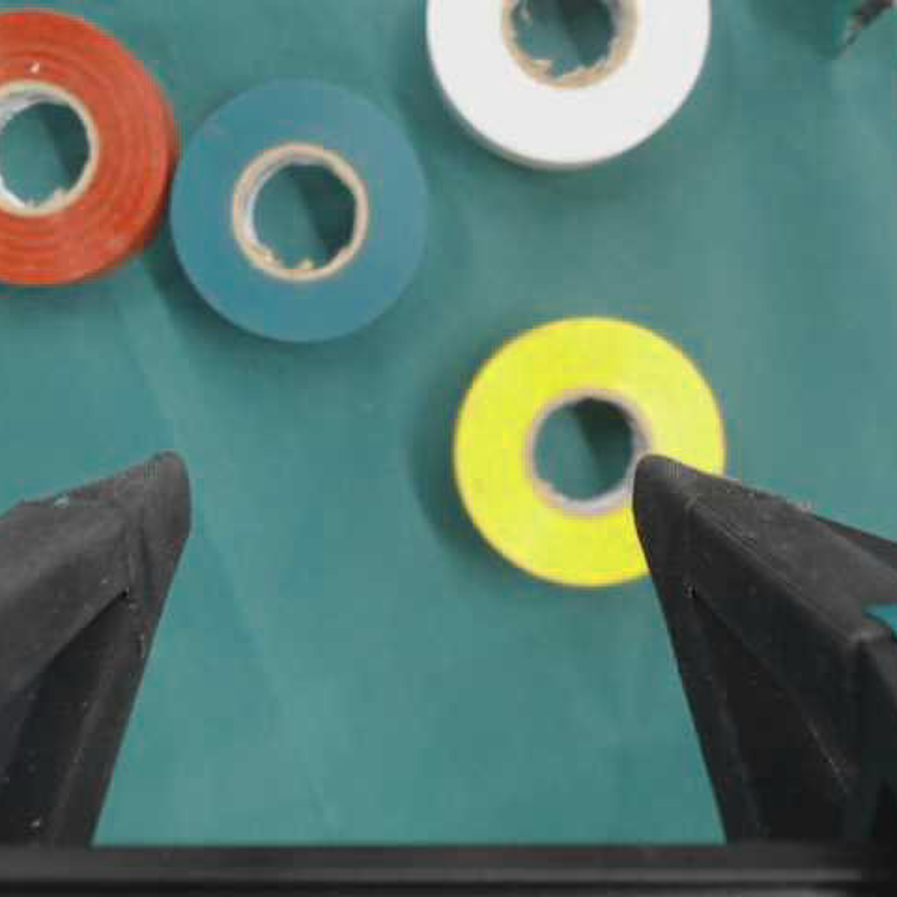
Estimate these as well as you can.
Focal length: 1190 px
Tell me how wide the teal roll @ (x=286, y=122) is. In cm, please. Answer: 7.0
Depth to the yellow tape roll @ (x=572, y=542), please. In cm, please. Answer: 33.2
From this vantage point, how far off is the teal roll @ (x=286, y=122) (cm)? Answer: 32.4
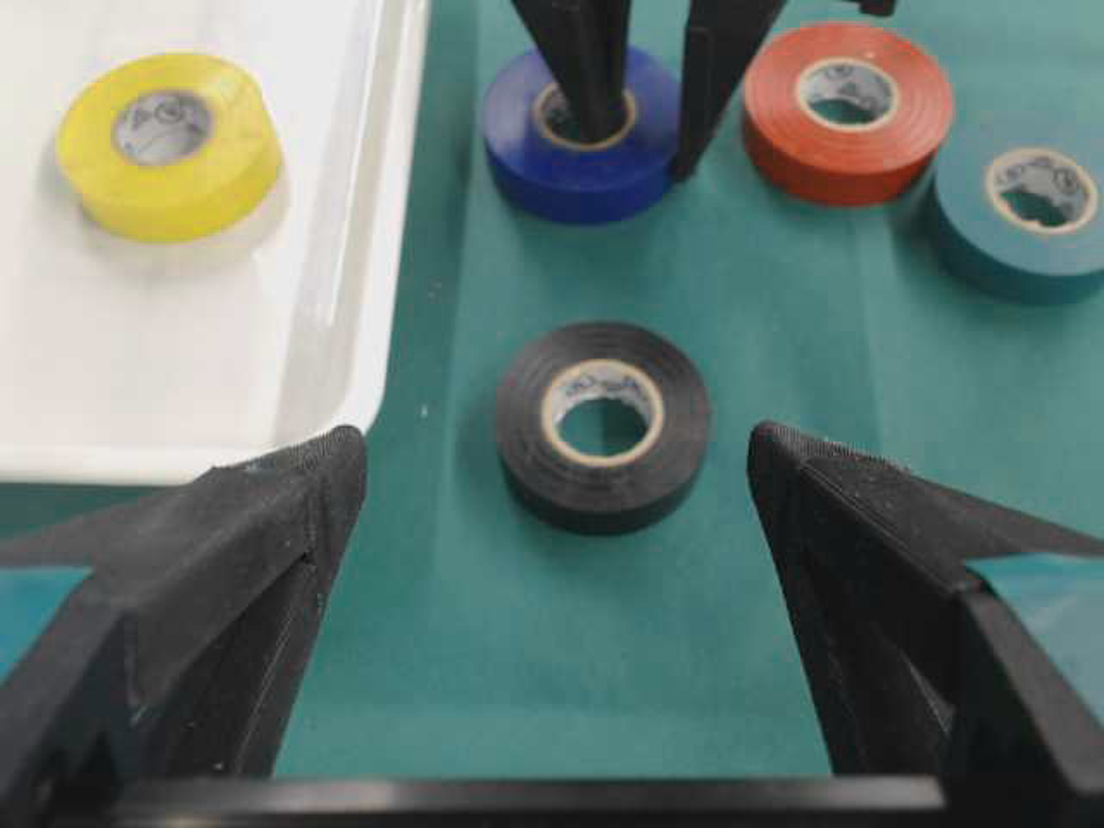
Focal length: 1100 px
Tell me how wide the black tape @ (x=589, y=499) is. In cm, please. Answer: 6.3
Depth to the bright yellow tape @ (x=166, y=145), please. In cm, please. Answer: 39.5
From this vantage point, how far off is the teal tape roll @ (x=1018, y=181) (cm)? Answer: 39.0
